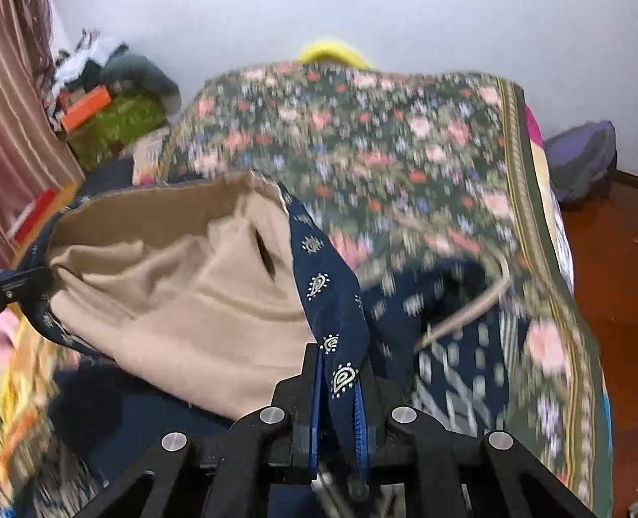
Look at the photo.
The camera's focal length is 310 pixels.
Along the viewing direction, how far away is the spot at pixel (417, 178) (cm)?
45.2cm

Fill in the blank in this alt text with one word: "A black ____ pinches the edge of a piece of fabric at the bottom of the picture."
Gripper

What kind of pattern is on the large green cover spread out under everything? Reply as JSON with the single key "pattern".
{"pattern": "floral"}

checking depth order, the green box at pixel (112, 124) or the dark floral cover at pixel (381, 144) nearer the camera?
The dark floral cover

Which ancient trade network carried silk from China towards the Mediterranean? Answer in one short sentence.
It was the Silk Road.

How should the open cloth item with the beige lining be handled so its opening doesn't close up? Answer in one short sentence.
Hold it by the opposite edges of its opening and keep them gently pulled apart.

